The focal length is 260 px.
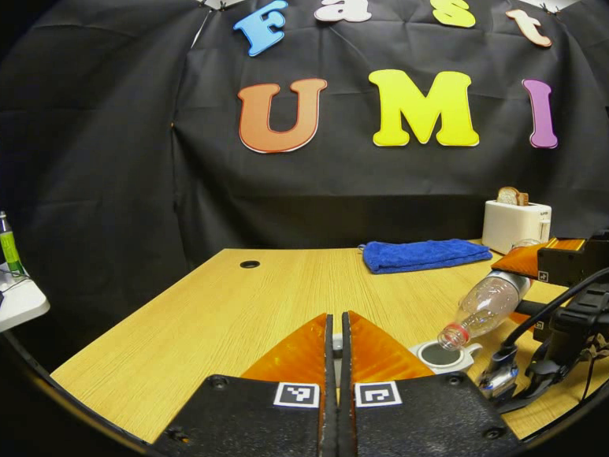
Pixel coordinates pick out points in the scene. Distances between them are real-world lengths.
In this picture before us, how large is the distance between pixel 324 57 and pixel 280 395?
3.089ft

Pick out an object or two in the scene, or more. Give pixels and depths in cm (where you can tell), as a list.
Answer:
- bottle (484, 305)
- wooden table (215, 317): 37.6 cm
- white teapot (443, 357)
- folded blue towel (425, 254): 55.4 cm
- white toaster (515, 223): 46.3 cm

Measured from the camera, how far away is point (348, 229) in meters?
0.735

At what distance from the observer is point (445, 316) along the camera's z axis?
0.327 metres

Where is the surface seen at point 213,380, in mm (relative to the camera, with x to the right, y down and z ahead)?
(-36, 64, 73)

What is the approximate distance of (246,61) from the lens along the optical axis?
28.00 inches

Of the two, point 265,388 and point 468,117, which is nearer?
point 265,388

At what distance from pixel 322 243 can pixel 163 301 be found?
494 mm

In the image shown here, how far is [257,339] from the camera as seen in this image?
0.318 m

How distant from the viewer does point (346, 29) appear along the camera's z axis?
618mm

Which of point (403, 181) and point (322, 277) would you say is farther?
point (403, 181)

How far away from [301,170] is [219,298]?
0.473m

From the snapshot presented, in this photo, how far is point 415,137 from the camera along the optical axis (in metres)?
0.641

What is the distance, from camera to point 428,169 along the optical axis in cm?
64.6

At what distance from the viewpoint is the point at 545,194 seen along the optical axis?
55.0 centimetres

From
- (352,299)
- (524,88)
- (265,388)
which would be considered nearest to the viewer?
(265,388)

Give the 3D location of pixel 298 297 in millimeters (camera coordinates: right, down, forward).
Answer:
(-14, 145, 450)

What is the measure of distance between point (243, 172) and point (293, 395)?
2.530 ft
